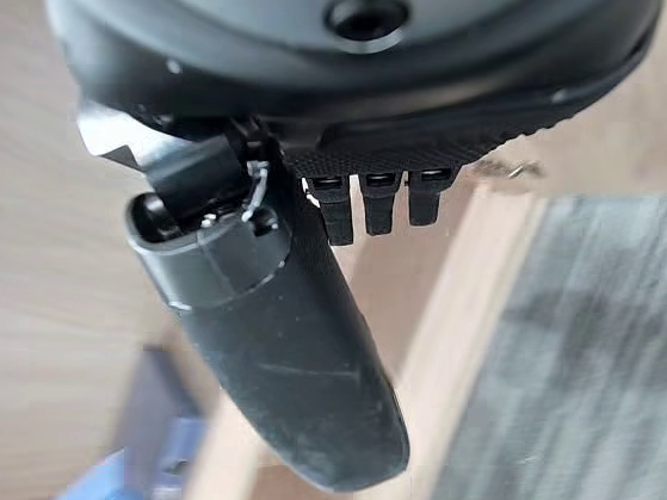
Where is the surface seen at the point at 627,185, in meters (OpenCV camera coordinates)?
(0.348, -0.076, 0.432)

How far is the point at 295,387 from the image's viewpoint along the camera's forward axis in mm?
79

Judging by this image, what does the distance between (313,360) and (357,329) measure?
0.044 ft

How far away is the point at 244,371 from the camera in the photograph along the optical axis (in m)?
0.076

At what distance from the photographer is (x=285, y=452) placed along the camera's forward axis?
0.089 metres

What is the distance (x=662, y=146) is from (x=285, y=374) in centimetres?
44.2

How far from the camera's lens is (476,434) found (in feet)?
1.956

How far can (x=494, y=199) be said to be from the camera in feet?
1.996

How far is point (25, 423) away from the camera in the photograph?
539mm

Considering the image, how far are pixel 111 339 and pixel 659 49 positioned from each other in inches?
28.90

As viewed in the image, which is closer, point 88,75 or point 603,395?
point 88,75

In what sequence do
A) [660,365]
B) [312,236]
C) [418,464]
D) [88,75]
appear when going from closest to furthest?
[88,75], [312,236], [660,365], [418,464]

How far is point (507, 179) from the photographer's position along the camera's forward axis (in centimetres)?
54.7

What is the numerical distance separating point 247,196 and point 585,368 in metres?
0.616

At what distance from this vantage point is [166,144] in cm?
6.2

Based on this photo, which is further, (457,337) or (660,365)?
(457,337)

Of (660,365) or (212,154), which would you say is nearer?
(212,154)

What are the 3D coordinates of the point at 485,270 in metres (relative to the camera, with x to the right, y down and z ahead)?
(0.251, 0.034, 0.598)

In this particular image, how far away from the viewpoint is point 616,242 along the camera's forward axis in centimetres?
53.0

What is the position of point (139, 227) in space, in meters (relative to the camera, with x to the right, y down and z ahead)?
(-0.035, -0.004, 0.066)

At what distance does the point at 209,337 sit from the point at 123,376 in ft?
2.177

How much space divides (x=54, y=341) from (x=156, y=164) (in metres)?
0.637

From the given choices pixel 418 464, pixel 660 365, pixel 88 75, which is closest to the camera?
pixel 88 75
